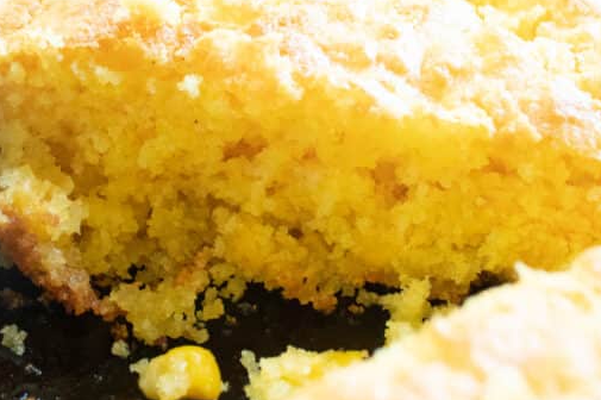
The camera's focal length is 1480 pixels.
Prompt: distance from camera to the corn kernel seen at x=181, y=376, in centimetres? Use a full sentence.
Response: The camera sees the corn kernel seen at x=181, y=376 at a depth of 18.6 cm.

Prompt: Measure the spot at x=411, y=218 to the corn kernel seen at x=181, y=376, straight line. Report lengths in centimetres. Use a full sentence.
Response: The 3D distance between the spot at x=411, y=218 and the corn kernel seen at x=181, y=376 comes to 3.6 cm.

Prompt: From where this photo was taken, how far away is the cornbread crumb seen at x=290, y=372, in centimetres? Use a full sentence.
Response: The distance between the lens and the cornbread crumb seen at x=290, y=372 is 18.8 cm.

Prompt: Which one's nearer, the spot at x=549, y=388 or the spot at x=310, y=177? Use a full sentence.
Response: Comparing how far the spot at x=549, y=388 and the spot at x=310, y=177 are from the camera, the nearer is the spot at x=549, y=388.

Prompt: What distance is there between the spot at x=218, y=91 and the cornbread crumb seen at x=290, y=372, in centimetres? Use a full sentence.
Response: Going straight from the spot at x=218, y=91 to the cornbread crumb seen at x=290, y=372 covers 3.7 cm.

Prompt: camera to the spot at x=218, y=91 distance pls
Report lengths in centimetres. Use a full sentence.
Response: The distance from the camera to the spot at x=218, y=91 comes out to 19.0 cm.

